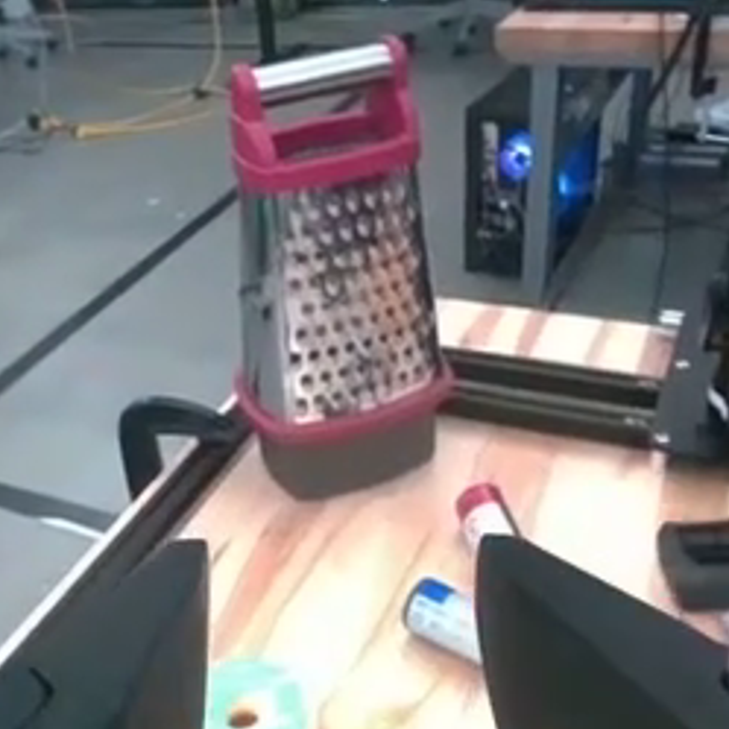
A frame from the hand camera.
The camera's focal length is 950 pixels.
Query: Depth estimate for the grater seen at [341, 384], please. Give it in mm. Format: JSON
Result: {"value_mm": 671}
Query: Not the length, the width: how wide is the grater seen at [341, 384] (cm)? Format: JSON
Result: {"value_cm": 12.9}
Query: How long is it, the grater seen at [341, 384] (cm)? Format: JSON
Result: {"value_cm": 30.7}
